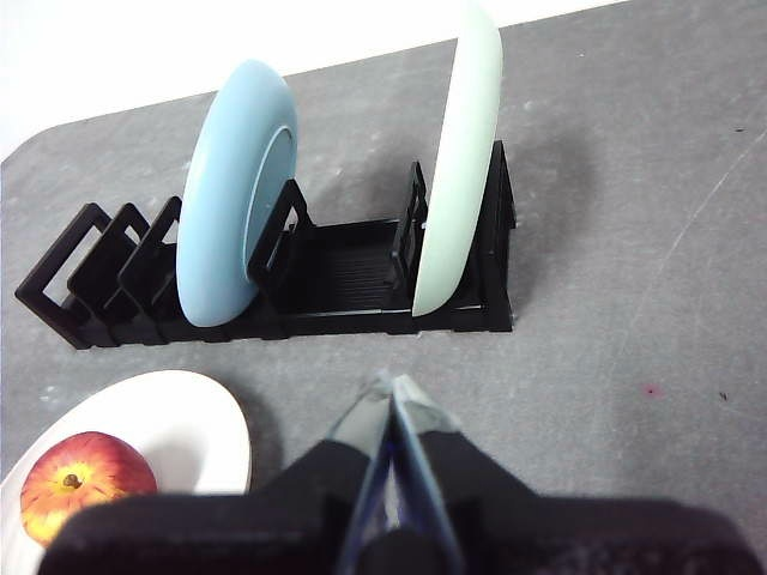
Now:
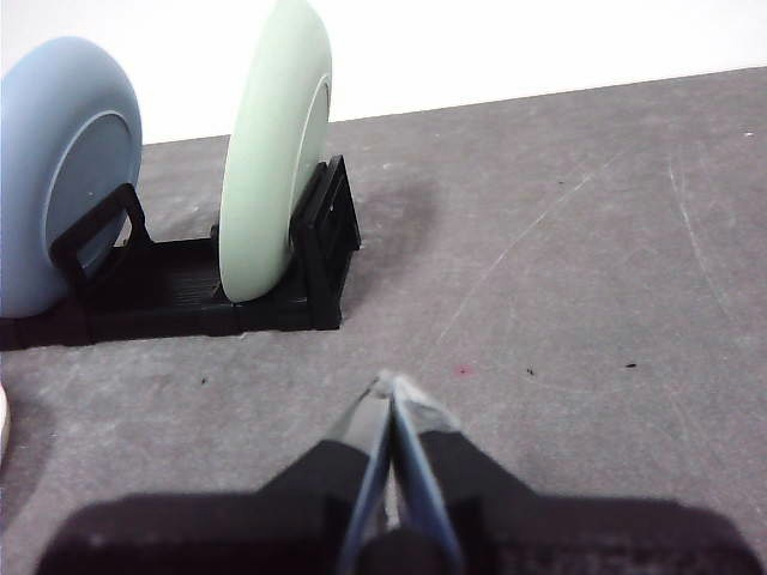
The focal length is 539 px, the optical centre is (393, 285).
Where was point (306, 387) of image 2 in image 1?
[492, 399]
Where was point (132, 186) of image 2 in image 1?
[294, 181]
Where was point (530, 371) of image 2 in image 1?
[723, 396]
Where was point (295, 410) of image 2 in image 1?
[487, 424]
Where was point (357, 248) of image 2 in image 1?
[514, 227]
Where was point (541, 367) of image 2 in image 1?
[734, 390]
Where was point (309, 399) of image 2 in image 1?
[499, 413]
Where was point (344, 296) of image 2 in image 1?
[510, 289]
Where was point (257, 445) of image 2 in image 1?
hidden
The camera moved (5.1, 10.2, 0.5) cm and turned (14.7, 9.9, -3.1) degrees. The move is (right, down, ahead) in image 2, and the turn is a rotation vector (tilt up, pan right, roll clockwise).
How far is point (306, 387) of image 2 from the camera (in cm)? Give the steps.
Same point in image 1: (492, 399)
Lens distortion: small
Without the rotation = (492, 399) rotated by (-14.7, -9.9, 3.1) degrees = (391, 556)
Parallax in y = 556 - 387 = 169 px
Pixels from centre = 556 - 285 = 271 px
Depth = (focal length * move down - pixels from centre * move ahead) / parallax = (539 * 10.2 - 271 * 0.5) / 169 = (5497.8 - 135.5) / 169 = 5362.3 / 169 = 31.7 cm
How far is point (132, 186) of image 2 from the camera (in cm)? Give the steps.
Same point in image 1: (294, 181)
Lens distortion: small
Without the rotation = (294, 181) rotated by (-14.7, -9.9, 3.1) degrees = (198, 311)
Parallax in y = 311 - 186 = 125 px
Pixels from centre = 311 - 285 = 26 px
Depth = (focal length * move down - pixels from centre * move ahead) / parallax = (539 * 10.2 - 26 * 0.5) / 125 = (5497.8 - 13) / 125 = 5484.8 / 125 = 43.9 cm
